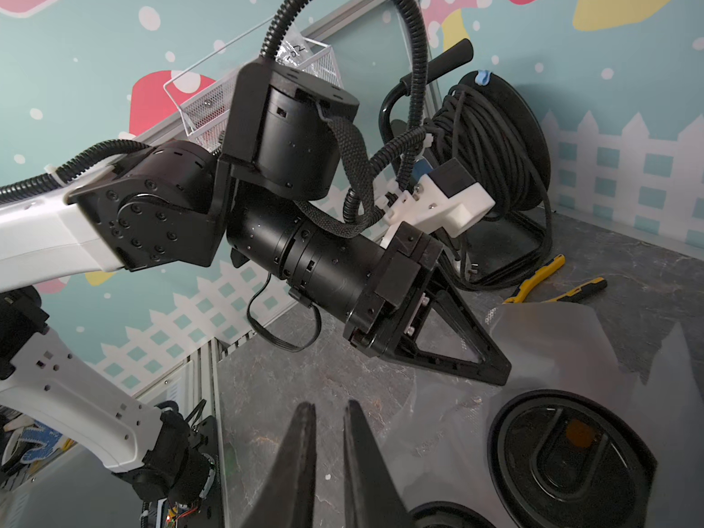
- Range to point <466, 272>? Round it.
- 54 cm.
- nearer the camera? point <31, 143> or point <331, 12>
- Point <31, 143>.
- what is distance of point <181, 480> to the camera
Round it.
- 42 cm.
- What's the range from the camera to point <467, 83>? Round it.
- 46 cm.
- If you measured straight from point <31, 143> to point <331, 12> with a ruler, what would you get? Round it.
- 57 cm.
- Guess how far point <332, 381> is from the lens. Round it.
- 52 cm.
- Where along the depth axis is point <62, 143>, counting from the camera? Round it.
- 47 cm.
